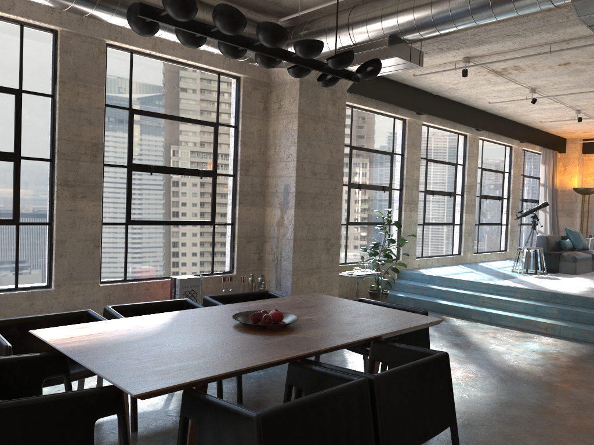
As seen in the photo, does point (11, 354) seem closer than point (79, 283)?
Yes

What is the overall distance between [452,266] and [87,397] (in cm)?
891

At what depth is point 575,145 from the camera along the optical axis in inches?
548

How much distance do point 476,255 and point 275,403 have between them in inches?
328

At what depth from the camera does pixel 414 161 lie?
9.35m

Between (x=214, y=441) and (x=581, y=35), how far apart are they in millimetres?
6182

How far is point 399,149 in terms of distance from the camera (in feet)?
30.0

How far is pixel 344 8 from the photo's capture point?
5.85m

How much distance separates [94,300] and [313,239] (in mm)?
2791

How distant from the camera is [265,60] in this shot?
11.4 ft

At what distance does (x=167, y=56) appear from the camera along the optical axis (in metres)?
5.76

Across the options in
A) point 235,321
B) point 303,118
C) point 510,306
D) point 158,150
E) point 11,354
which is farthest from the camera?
point 510,306

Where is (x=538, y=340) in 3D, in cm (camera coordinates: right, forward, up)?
(296, 631, -145)

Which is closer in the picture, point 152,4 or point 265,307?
point 265,307

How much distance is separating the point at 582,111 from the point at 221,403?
1069 centimetres

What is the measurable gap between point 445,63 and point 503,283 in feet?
11.3

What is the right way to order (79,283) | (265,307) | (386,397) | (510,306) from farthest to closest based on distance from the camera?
1. (510,306)
2. (79,283)
3. (265,307)
4. (386,397)

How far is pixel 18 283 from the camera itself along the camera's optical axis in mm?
4904

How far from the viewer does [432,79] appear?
8.32 meters

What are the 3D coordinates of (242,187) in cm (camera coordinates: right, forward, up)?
(-71, 663, 45)

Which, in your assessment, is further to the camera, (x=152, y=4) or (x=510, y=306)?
(x=510, y=306)

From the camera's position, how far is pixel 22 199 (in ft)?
16.0

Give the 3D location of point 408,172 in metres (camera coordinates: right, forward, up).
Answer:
(2.01, 9.24, 0.90)
